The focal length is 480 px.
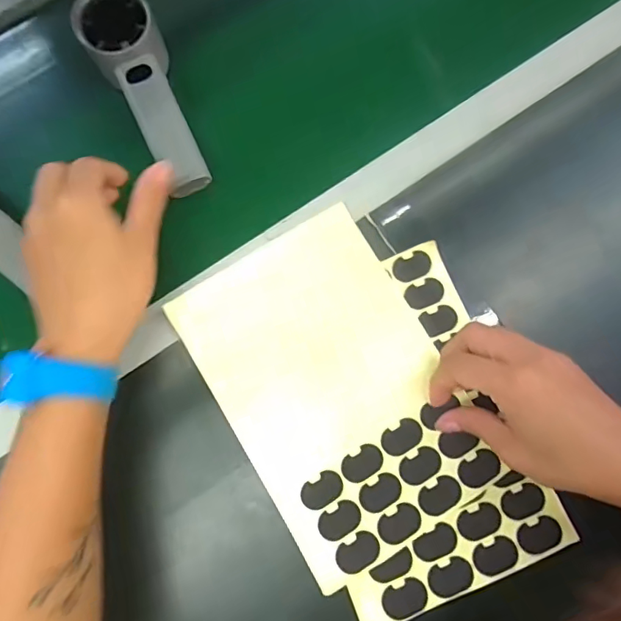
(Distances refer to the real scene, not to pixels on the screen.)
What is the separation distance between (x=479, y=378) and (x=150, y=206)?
222 millimetres

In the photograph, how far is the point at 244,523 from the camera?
1.050 ft

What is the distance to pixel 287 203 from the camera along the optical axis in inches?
18.79

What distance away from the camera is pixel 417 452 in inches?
12.80

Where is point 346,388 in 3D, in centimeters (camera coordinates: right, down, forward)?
(2.5, 5.4, 33.4)

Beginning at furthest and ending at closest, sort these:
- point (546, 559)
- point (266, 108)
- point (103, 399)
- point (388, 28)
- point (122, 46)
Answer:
point (266, 108) > point (388, 28) > point (122, 46) > point (546, 559) > point (103, 399)

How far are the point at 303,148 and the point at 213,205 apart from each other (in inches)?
4.11

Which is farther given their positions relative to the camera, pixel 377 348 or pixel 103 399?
pixel 377 348

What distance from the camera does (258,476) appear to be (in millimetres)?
323

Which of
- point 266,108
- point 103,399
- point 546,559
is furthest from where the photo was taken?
point 266,108

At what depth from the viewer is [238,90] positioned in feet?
1.49

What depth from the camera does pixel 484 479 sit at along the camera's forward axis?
0.32 m

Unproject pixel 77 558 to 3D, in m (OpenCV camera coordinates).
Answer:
(-0.118, 0.126, 0.243)

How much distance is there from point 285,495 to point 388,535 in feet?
0.23

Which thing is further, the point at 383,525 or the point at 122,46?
the point at 122,46

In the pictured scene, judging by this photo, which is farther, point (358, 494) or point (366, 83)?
point (366, 83)

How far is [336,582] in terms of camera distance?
0.30 m

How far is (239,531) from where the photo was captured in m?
0.32

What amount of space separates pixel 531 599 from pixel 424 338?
178 mm

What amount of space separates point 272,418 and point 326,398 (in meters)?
0.04

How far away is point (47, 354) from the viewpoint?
251 millimetres

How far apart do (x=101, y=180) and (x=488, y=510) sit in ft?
1.07

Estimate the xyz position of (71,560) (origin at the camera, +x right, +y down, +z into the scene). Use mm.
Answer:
(-120, 125, 240)
